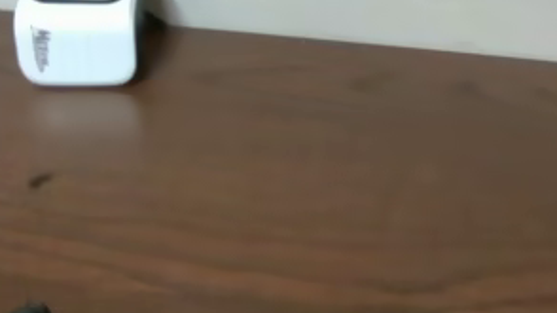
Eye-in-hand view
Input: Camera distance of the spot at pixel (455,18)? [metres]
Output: About 0.584 m
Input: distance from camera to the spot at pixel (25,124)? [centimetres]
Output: About 47.0 cm
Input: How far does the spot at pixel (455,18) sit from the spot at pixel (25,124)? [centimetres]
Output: About 38.9 cm
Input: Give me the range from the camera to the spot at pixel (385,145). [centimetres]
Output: About 45.7 cm
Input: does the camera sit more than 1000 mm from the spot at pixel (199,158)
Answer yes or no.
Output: No
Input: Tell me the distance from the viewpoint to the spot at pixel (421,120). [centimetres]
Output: About 48.8 cm
